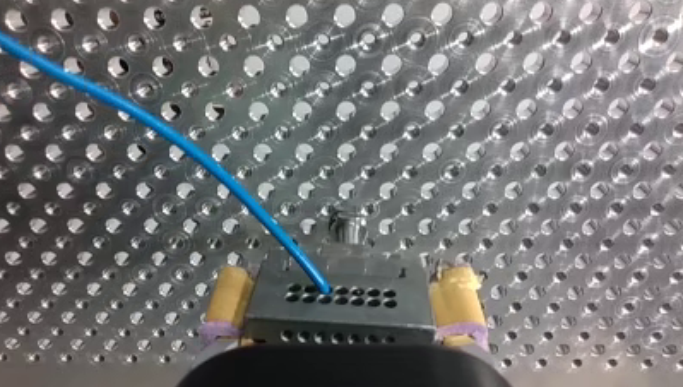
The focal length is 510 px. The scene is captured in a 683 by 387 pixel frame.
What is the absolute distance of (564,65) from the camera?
0.24 meters

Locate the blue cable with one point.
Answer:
(149,119)

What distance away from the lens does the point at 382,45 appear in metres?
0.23

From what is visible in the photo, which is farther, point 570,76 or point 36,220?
point 36,220

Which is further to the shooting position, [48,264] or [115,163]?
[48,264]

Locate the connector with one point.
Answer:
(334, 300)

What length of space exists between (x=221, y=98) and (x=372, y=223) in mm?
98

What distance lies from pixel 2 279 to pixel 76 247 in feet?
0.16

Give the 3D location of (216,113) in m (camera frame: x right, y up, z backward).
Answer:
(-0.060, 0.038, -0.250)

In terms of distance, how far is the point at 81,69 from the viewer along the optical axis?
0.24 m

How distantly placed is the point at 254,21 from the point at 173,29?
1.43 inches

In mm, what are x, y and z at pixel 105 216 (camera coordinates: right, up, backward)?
(-125, -12, -273)

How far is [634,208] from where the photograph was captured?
0.27 metres

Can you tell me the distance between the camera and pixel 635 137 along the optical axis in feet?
0.82

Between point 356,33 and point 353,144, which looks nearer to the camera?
point 356,33

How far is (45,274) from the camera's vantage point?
28.5 cm

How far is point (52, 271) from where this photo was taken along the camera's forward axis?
285 mm

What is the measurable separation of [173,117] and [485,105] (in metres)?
0.15

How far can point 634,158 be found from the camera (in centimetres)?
25.4
